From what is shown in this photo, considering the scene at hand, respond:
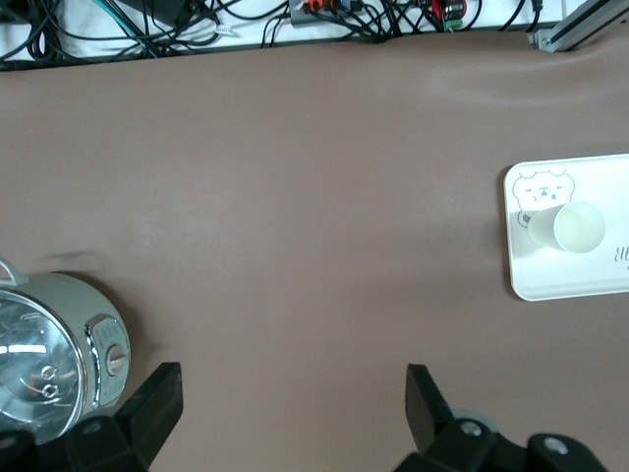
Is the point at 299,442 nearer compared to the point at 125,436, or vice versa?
the point at 125,436

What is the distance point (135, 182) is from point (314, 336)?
37.2cm

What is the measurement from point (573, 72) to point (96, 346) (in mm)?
819

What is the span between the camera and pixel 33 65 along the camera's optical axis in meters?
0.592

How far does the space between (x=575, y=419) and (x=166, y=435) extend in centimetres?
71.6

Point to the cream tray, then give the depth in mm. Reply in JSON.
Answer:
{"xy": [550, 283], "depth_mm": 613}

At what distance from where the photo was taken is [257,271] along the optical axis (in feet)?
1.977

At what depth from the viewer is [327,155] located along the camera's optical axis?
0.603 metres

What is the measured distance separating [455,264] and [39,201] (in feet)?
2.179

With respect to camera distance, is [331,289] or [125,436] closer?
[125,436]

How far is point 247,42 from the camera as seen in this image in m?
0.603

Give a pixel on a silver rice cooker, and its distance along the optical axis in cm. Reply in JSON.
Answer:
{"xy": [54, 350], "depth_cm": 49.3}

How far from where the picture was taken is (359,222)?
606 mm

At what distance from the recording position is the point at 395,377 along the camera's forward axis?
612 mm

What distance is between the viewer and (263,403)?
23.86 inches

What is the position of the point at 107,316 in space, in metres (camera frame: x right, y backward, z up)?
(-0.295, -0.532, -0.107)

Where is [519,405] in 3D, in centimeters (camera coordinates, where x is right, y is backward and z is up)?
(33.0, -61.8, -27.1)

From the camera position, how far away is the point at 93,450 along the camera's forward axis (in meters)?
0.098
